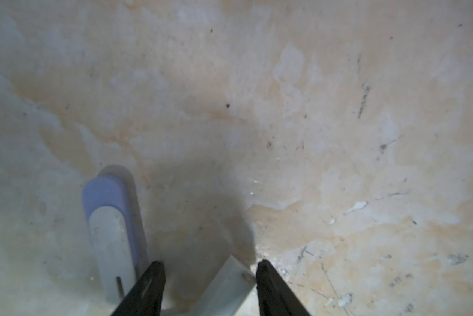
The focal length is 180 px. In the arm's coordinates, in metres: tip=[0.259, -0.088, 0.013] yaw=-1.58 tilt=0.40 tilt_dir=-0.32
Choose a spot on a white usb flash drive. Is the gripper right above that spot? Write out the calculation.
White usb flash drive: pixel (227, 286)
Going straight down, the gripper lands at: (214, 262)
Error right in the image: about 0.006 m
Error up in the image: about -0.008 m
Image right, in the arm's axes = (cos(yaw), sin(yaw)) = (cos(-1.58), sin(-1.58)) = (-0.009, -1.000)
Image up, in the arm's axes = (-sin(yaw), cos(yaw)) = (1.000, -0.009)
Move = error right * image right + error up * image up = 0.006 * (-0.009, -1.000) + (-0.008) * (1.000, -0.009) = (-0.008, -0.006) m
New position = tip + move = (0.259, -0.088) + (-0.008, -0.006) = (0.251, -0.094) m
Distance to move = sqrt((-0.008)^2 + (-0.006)^2) = 0.010 m
Lined up (within 0.02 m)? 0.010 < 0.02, so yes
